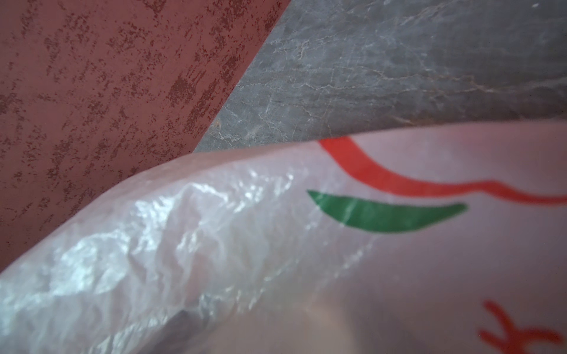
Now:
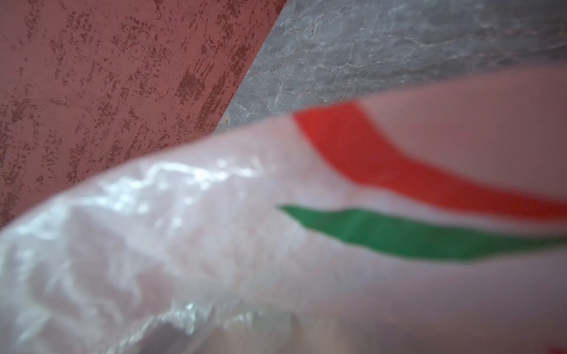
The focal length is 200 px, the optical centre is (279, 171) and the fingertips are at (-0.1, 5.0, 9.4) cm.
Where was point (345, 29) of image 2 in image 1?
[327, 55]
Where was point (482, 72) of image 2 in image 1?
[425, 103]
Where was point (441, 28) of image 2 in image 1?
[399, 67]
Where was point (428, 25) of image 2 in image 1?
[390, 63]
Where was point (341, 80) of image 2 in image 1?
[323, 98]
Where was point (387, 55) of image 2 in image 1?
[360, 82]
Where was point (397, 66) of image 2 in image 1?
[367, 92]
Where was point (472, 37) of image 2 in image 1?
[419, 76]
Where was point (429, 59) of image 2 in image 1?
[390, 89]
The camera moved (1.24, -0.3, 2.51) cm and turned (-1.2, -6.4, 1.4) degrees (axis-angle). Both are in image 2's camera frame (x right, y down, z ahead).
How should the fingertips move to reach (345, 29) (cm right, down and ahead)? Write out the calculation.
Match in image 1: (327, 55)
Lens distortion: small
Without the rotation = (327, 55) rotated by (1.2, 6.4, -1.4) degrees = (349, 44)
Shift in y = 44 − 29 = 15 px
Pixels from centre = 44 − 171 = -127 px
Depth = (focal length × move down − pixels from centre × move ahead) ÷ shift = (200 × (-0.3) − (-127) × 2.51) ÷ 15 = (-60 − (-318.77)) ÷ 15 = 258.77 ÷ 15 = 17.3 cm
Right of the camera ≈ 5.7 cm
Down from the camera ≈ -11.6 cm
Offset = (right, down, depth) − fingertips = (5.7, -11.6, 17.3) − (-0.1, 5.0, 9.4) = (5.8, -16.6, 7.9) cm
If I closed now, would that point be between the fingertips? no
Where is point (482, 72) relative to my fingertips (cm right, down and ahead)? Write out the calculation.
Match in image 1: (425, 103)
Lens distortion: small
Without the rotation = (425, 103) rotated by (1.2, 6.4, -1.4) degrees = (462, 87)
Shift in x = 462 − 482 = -20 px
Pixels from centre = 462 − 279 = 183 px
Depth = (focal length × move right − pixels from centre × move ahead) ÷ shift = (200 × 1.24 − 183 × 2.51) ÷ (-20) = (248 − 459.33) ÷ (-20) = -211.33 ÷ (-20) = 10.6 cm
Right of the camera ≈ 10.8 cm
Down from the camera ≈ -4.9 cm
Offset = (right, down, depth) − fingertips = (10.8, -4.9, 10.6) − (-0.1, 5.0, 9.4) = (10.9, -9.9, 1.2) cm
If I closed now, would that point be between the fingertips? no
